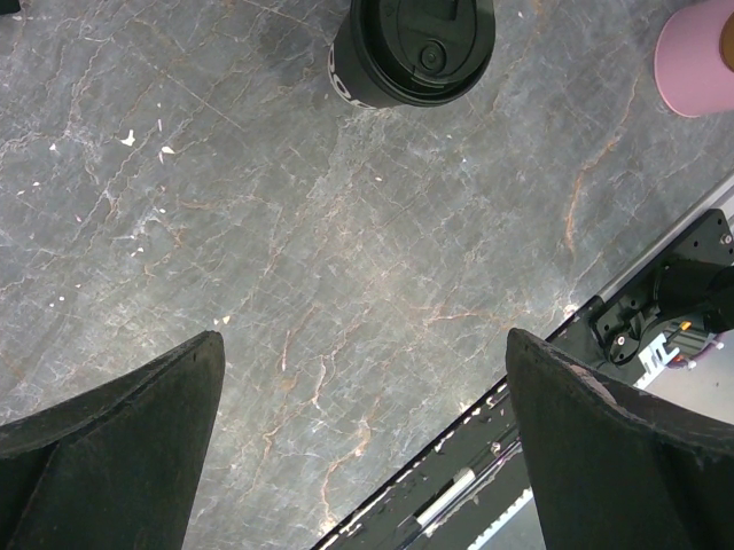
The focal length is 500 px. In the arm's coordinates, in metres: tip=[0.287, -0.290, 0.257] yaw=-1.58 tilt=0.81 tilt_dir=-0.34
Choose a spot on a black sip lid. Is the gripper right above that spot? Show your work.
Black sip lid: pixel (430, 37)
Where the gripper would land: (261, 264)
Gap right in the image ≈ 0.080 m
Gap up in the image ≈ 0.134 m
Image right, in the arm's axes = (cos(yaw), sin(yaw)) = (cos(-1.58), sin(-1.58)) = (-0.009, -1.000)
Image up, in the arm's axes = (-sin(yaw), cos(yaw)) = (1.000, -0.009)
Move = gap right × image right + gap up × image up = 0.080 × (-0.009, -1.000) + 0.134 × (1.000, -0.009) = (0.133, -0.081) m
New position = tip + move = (0.287, -0.290) + (0.133, -0.081) = (0.420, -0.371) m
Distance to move = √(0.133² + (-0.081)²) = 0.156 m
Lined up (within 0.02 m)? 0.156 ≥ 0.02, so no
